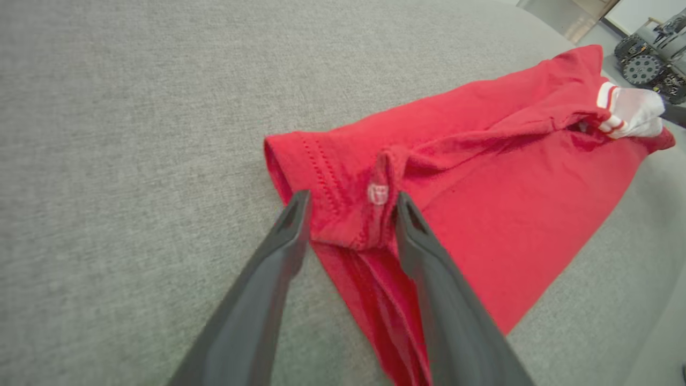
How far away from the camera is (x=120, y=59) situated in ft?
0.438

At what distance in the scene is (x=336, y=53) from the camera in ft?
0.621

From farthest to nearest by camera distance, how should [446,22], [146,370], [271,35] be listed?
1. [446,22]
2. [271,35]
3. [146,370]

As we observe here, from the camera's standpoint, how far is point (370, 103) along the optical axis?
0.559ft

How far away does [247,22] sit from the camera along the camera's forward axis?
18.0 centimetres

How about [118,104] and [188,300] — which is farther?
[118,104]

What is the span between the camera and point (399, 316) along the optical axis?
10.6 centimetres

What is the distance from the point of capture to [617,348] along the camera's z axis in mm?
151

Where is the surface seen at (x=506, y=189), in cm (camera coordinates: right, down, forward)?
(10.7, 0.3, 17.0)

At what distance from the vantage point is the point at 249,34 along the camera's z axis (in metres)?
0.173

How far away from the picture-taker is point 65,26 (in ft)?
0.444

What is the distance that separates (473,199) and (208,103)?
159 mm

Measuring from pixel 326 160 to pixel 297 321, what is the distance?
0.067 metres

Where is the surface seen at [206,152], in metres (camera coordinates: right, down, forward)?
(-0.063, -0.015, 0.121)

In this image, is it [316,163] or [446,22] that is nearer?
[316,163]

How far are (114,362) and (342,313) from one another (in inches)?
3.08

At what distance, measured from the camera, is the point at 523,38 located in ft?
1.170

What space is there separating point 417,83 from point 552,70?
156 mm

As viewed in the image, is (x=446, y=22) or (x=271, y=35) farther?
(x=446, y=22)

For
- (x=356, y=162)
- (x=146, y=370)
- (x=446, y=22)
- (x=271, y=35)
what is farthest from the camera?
(x=446, y=22)

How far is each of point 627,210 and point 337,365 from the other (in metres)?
0.283

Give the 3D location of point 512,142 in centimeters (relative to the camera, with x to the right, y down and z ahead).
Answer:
(12.3, -3.1, 18.6)

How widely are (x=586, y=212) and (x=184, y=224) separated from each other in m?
0.256
